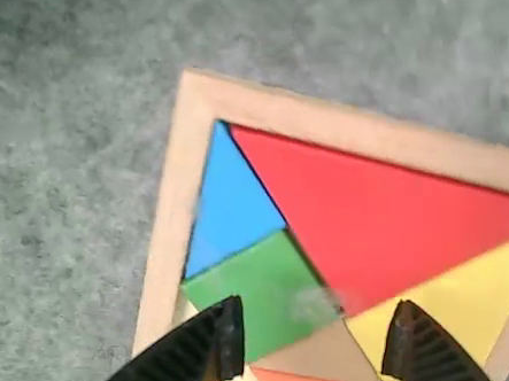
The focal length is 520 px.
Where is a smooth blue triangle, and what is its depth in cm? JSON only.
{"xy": [238, 215], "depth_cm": 14.9}
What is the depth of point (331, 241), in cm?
15.3
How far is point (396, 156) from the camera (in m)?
0.146
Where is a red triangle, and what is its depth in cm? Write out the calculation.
Position in the image: (379, 226)
Edges: (361, 311), (397, 166)
Apparent size = sqrt((397 - 361)^2 + (311 - 166)^2) = 149 px
Real size: about 4.7 cm
Depth = focal length * real size / apparent size = 520 * 4.7 / 149 = 16.4 cm
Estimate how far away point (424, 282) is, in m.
0.161
